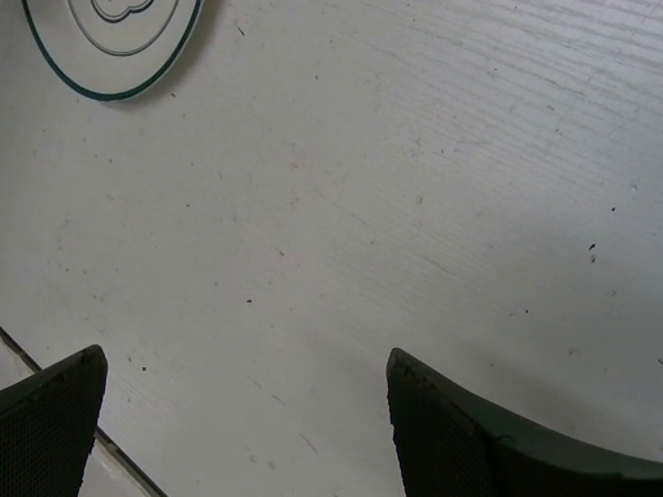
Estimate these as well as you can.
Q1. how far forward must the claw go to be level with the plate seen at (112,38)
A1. Around 0.29 meters to go.

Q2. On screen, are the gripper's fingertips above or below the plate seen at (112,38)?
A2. In the image, the gripper's fingertips are below the plate seen at (112,38).

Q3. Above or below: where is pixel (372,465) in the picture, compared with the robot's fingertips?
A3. In the picture, pixel (372,465) is below the robot's fingertips.

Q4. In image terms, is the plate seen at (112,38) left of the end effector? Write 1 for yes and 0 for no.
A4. 1

